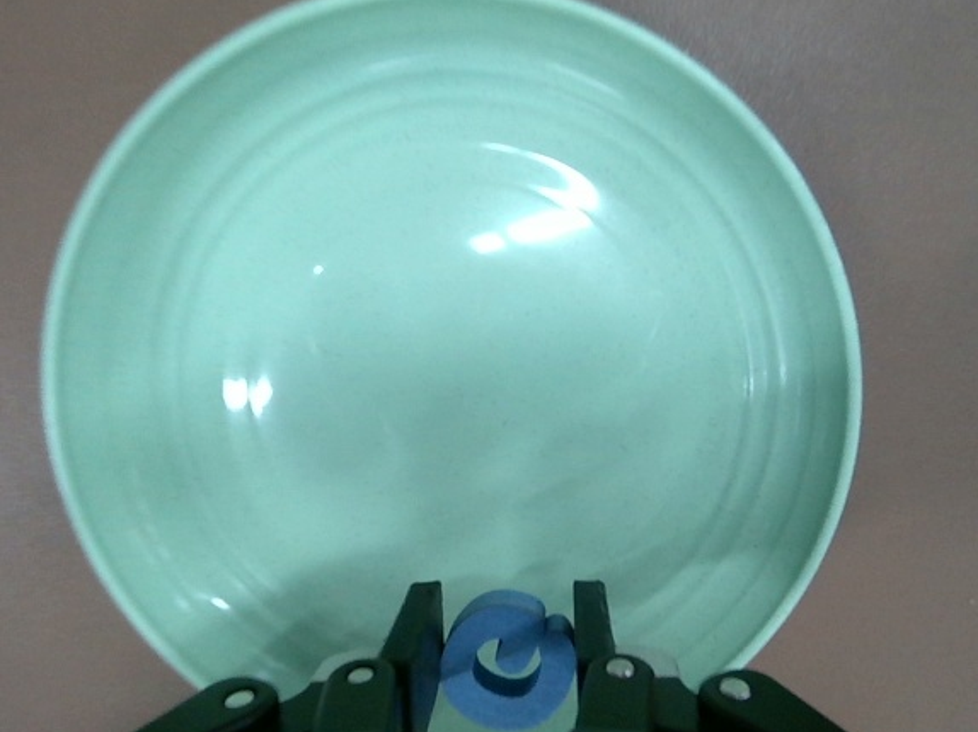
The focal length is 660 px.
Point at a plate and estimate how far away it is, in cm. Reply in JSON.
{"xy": [462, 358], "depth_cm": 17.8}
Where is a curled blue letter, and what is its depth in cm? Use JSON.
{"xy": [506, 661], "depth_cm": 14.7}
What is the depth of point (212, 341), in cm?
17.5
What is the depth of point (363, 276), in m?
0.174
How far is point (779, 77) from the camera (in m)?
0.171
